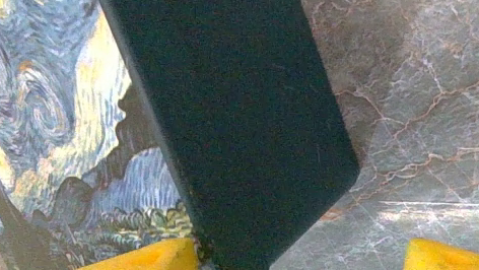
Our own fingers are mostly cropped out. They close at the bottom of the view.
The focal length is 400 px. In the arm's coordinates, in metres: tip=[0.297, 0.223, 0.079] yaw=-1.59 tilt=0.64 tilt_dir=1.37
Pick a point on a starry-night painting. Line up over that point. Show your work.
Starry-night painting: at (73, 188)
Going straight down, the gripper lands at: (403, 159)
Offset right in the image ≈ -0.072 m
Offset up in the image ≈ 0.002 m
Image right, in the arm's axes = (cos(yaw), sin(yaw)) = (cos(-1.59), sin(-1.59)) = (-0.019, -1.000)
Image up, in the arm's axes = (-sin(yaw), cos(yaw)) = (1.000, -0.019)
Move = offset right · image right + offset up · image up = -0.072 · (-0.019, -1.000) + 0.002 · (1.000, -0.019) = (0.003, 0.072) m
Goal = tip + move = (0.297, 0.223) + (0.003, 0.072) = (0.300, 0.295) m
Length of the move = √(0.003² + 0.072²) = 0.072 m
Already lined up (within 0.02 m)? 0.072 ≥ 0.02, so no
